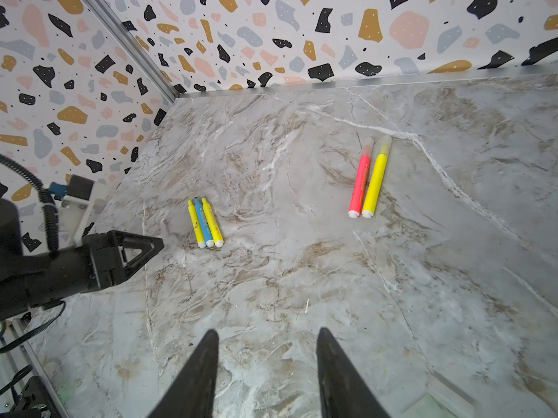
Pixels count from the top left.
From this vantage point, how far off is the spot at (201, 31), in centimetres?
Close to 55.2 centimetres.
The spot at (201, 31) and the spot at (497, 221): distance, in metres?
Best guess: 0.659 metres.
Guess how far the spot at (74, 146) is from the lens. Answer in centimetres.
60.0 centimetres or so.
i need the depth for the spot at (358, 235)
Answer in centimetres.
About 34.0 centimetres.
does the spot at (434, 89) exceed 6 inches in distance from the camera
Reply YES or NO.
YES
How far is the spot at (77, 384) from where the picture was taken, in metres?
Estimated at 0.403 metres.
